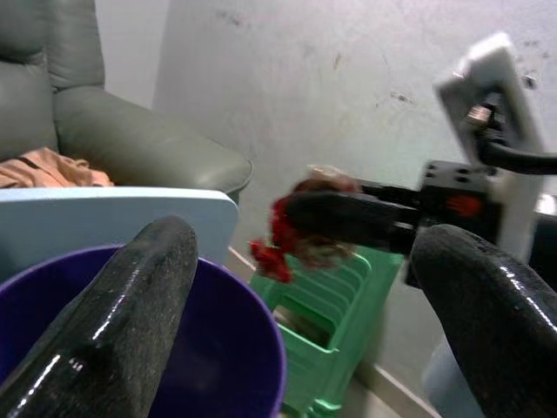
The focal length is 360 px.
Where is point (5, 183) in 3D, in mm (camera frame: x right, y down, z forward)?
(-570, -54, 725)

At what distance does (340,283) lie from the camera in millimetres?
811

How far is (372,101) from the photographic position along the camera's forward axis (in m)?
0.984

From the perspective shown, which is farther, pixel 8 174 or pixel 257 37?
pixel 257 37

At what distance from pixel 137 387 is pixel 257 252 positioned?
0.164 m

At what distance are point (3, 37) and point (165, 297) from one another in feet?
3.463

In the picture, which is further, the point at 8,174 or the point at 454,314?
the point at 8,174

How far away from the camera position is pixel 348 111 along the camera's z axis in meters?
1.024

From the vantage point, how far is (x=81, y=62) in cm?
96.8

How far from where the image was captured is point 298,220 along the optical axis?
21.1 centimetres

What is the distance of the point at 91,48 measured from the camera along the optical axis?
3.263 feet

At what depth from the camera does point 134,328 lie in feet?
0.203

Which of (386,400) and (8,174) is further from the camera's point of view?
(386,400)

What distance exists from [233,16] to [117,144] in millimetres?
636

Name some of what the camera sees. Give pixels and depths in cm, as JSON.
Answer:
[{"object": "red trash", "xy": [279, 234], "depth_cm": 22.0}]

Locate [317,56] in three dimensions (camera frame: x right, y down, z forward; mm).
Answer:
(104, -455, 1050)

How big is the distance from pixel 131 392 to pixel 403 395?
1.189m

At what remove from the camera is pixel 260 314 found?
1.392 feet
